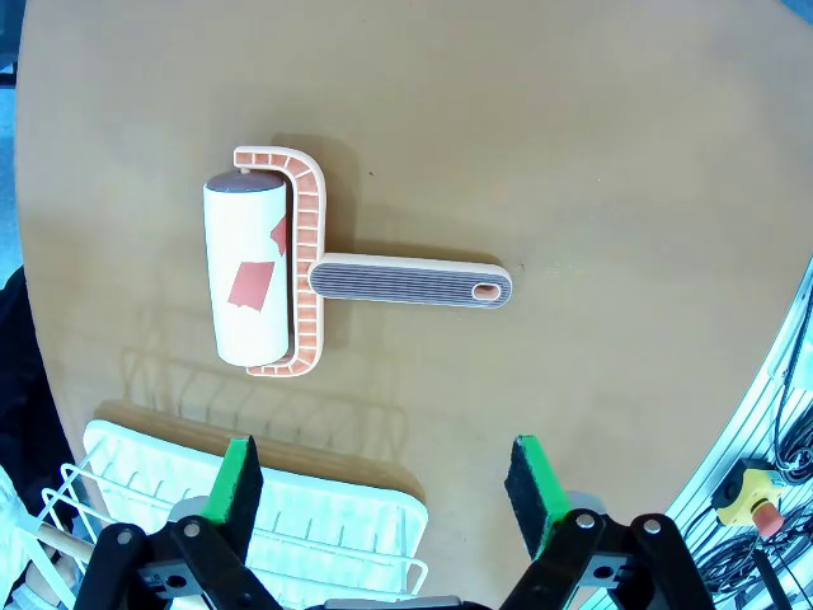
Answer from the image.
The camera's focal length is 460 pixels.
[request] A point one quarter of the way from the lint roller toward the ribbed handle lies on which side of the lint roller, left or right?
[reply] Right
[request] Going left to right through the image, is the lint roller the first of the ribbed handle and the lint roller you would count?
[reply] Yes
